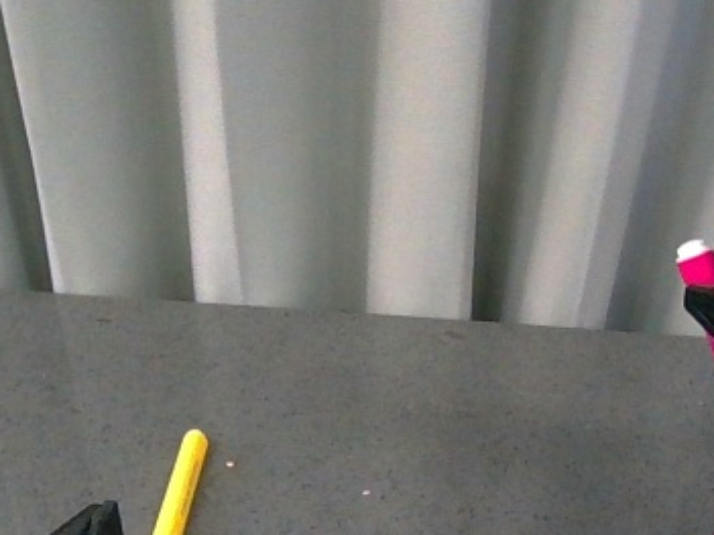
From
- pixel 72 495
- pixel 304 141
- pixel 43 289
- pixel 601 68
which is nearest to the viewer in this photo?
pixel 72 495

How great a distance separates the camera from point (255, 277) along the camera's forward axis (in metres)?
0.667

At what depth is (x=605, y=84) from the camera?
0.580 m

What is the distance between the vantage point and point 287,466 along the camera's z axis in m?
0.492

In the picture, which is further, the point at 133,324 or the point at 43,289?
the point at 43,289

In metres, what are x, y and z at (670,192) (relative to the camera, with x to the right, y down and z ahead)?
(0.248, -0.059, 0.648)

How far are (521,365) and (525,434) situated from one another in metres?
0.092

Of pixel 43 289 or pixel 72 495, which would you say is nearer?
pixel 72 495

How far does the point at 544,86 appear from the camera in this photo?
610mm

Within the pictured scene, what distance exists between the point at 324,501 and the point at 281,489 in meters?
0.028

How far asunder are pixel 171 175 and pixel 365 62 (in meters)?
0.186

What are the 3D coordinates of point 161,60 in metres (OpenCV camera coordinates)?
(-0.147, -0.154, 0.634)

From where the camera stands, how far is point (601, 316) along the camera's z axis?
679mm

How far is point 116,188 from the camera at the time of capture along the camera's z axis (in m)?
0.662

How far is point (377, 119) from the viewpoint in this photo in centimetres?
62.2

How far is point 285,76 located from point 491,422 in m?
0.286

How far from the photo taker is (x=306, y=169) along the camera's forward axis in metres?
0.644

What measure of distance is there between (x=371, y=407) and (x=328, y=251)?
6.80 inches

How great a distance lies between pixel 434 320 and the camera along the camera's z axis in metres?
0.676

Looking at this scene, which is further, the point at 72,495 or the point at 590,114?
the point at 590,114

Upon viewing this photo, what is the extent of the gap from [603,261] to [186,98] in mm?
343

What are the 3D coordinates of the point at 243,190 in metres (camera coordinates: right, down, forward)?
(-0.086, -0.057, 0.629)

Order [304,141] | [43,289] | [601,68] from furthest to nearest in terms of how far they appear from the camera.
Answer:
1. [43,289]
2. [304,141]
3. [601,68]
